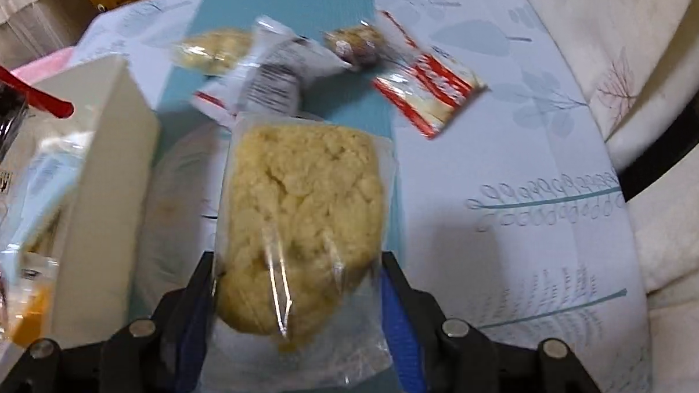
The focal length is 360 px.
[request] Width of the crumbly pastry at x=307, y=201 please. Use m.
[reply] 0.051 meters.
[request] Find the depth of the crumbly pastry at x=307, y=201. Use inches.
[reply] 4.7 inches.
